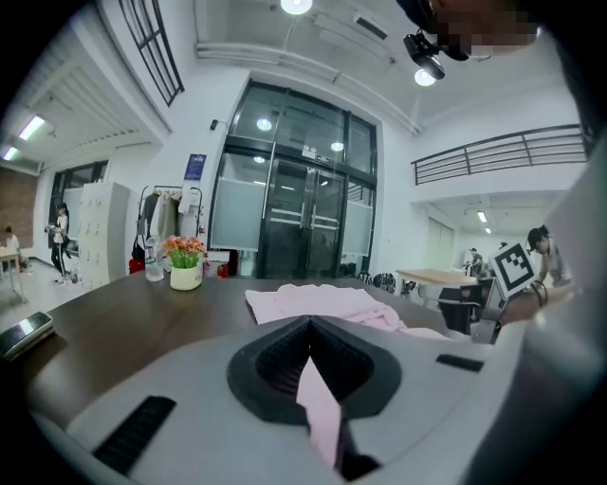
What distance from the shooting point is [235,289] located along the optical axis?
511 mm

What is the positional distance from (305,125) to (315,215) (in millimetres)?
2091

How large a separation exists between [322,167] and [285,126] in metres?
1.215

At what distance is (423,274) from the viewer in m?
1.259

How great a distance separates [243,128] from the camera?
7.410ft

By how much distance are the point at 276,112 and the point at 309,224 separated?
8.514 ft

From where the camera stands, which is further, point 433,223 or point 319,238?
point 433,223

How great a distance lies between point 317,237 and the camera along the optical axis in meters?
2.881

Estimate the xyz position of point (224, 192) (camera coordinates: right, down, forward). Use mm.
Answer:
(-1452, -918, 2277)

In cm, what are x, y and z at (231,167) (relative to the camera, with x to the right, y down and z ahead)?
(-135.2, -141.2, 227.2)

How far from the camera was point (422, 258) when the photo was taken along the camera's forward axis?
3.815 meters

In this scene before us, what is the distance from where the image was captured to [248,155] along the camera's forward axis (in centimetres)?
234.4

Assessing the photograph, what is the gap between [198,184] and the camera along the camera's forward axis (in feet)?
6.004

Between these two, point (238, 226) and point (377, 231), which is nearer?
point (238, 226)

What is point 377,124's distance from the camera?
3.085 meters

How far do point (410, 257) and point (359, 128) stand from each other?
3856 mm

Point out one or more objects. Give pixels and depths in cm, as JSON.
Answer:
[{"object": "garment", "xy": [312, 304], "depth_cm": 45.3}]
